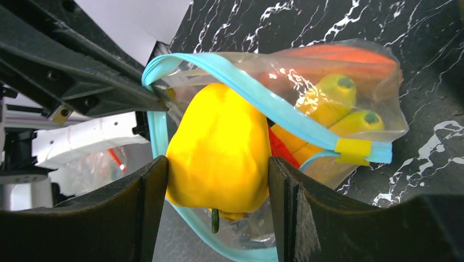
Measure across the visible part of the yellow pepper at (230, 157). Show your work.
True span: about 6.0 cm
Edge pixels: (175, 134), (267, 173)
Span in the image = sqrt((267 - 175)^2 + (173 - 134)^2) = 100 px
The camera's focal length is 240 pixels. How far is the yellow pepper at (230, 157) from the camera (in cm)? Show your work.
Distance from the camera = focal length * true span / span in the image = 240 * 6.0 / 100 = 14.4 cm
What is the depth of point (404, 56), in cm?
28.1
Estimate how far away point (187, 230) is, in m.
0.539
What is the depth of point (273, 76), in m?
0.151
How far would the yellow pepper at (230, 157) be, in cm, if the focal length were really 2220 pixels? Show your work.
Distance from the camera = focal length * true span / span in the image = 2220 * 6.0 / 100 = 133.2 cm
